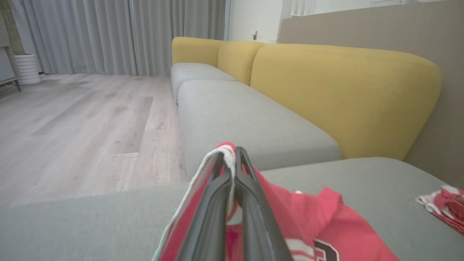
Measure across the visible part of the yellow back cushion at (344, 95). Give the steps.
Real span: about 43.6 cm
Edges: (340, 147), (348, 47)
Span in the image = sqrt((348 - 340)^2 + (147 - 47)^2) = 100 px
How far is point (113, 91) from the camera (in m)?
2.152
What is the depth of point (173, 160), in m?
1.050
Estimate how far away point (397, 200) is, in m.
0.354
